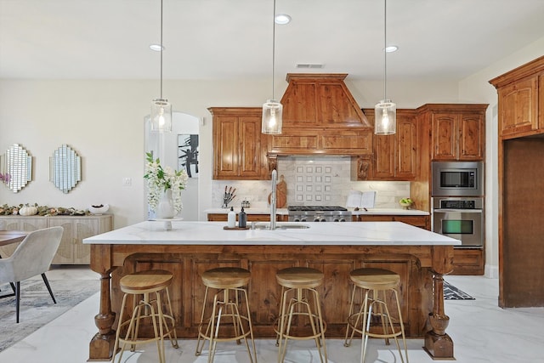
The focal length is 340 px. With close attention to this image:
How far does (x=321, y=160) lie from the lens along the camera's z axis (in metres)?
5.42

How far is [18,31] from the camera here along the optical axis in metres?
3.62

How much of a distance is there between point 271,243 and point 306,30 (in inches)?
92.5

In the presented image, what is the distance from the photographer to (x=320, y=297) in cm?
274

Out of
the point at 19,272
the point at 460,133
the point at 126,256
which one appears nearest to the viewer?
the point at 126,256

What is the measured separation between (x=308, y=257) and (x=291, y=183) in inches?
109

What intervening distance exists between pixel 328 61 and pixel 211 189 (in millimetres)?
2540

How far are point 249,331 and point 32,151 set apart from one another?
4694mm

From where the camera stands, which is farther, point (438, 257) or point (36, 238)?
point (36, 238)

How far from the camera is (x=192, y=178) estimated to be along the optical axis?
6684 millimetres

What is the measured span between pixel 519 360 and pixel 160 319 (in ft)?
8.56

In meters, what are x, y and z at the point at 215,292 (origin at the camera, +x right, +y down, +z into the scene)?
(-0.45, 0.87, 2.70)

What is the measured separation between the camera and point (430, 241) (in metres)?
2.41

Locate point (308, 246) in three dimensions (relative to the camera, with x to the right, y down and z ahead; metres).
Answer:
(0.26, 0.46, 2.45)

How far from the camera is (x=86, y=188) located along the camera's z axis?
17.4 feet

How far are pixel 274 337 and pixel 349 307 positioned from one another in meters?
0.65

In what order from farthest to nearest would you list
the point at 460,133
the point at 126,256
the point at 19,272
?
the point at 460,133 > the point at 19,272 > the point at 126,256

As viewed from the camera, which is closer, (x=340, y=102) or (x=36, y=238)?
(x=36, y=238)

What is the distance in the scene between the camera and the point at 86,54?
4.26 m

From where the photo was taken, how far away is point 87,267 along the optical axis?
16.7 ft

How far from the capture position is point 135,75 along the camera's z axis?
16.6 feet

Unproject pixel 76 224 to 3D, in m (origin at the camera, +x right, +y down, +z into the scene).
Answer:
(-2.81, 0.62, 4.91)

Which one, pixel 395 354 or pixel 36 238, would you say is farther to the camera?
pixel 36 238
